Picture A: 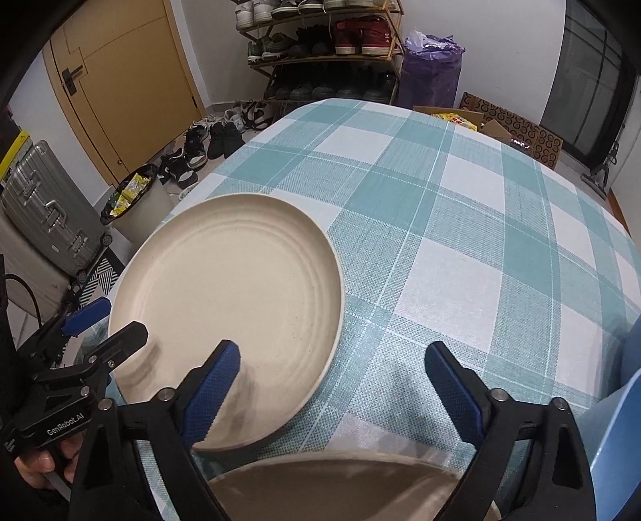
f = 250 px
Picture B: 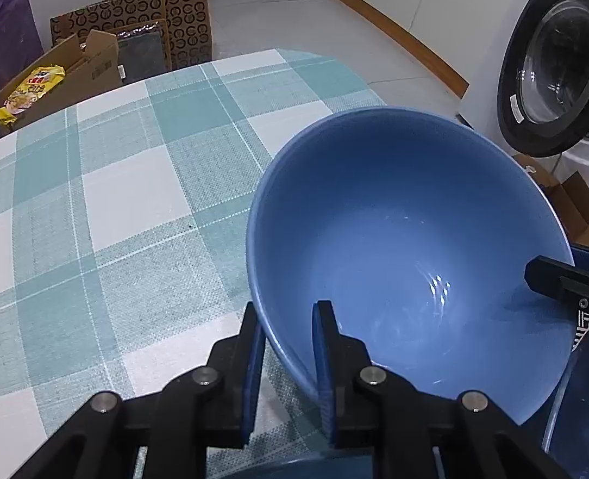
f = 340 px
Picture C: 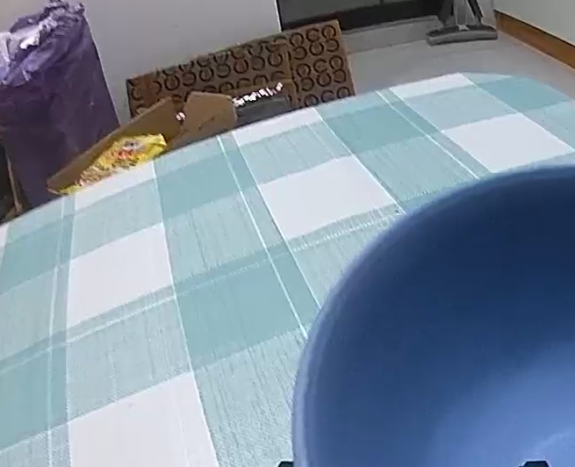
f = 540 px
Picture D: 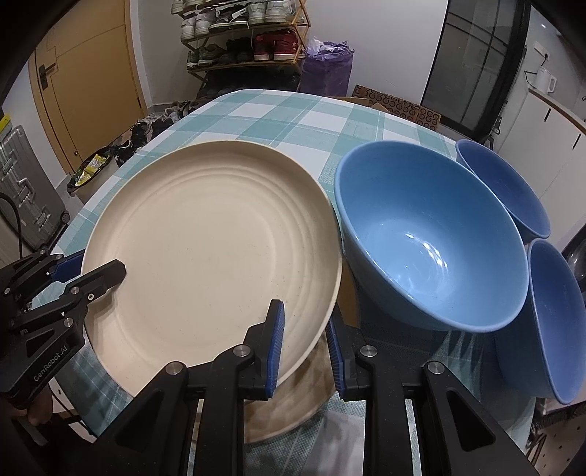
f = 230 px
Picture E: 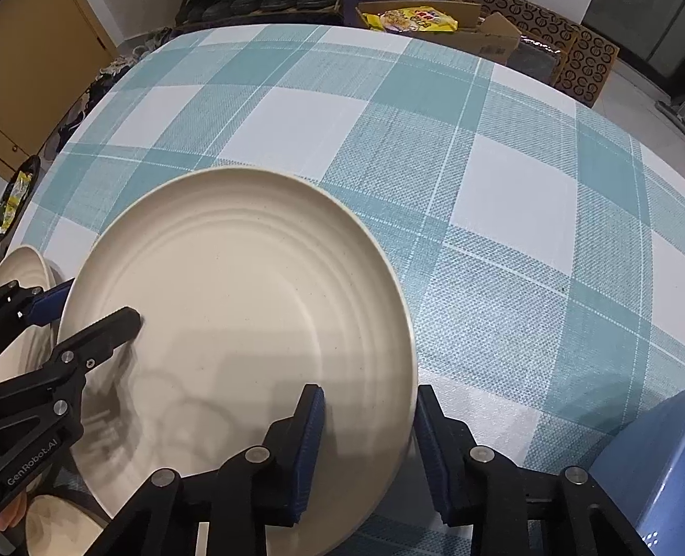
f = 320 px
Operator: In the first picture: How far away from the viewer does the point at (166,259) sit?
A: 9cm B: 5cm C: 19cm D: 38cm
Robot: C
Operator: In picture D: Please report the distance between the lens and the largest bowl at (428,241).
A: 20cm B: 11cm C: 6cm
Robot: A
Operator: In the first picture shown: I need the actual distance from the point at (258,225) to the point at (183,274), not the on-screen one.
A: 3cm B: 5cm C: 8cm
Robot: C
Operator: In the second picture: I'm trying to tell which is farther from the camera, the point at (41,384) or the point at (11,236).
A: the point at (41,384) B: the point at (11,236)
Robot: B
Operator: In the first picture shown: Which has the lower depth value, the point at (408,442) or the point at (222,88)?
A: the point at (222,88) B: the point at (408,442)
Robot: B
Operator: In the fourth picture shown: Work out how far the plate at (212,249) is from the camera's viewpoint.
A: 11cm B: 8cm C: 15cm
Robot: C
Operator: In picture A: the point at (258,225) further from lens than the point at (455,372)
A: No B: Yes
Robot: B
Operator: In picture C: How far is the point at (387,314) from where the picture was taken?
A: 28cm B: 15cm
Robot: B
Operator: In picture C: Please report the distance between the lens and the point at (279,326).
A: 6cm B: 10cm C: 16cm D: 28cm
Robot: D
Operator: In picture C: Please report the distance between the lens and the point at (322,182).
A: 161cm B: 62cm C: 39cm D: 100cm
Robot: C
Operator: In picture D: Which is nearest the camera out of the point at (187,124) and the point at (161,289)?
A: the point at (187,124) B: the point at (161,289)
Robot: B
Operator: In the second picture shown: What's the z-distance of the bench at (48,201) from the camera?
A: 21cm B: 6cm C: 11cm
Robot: A
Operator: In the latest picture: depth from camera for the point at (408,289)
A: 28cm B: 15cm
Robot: B
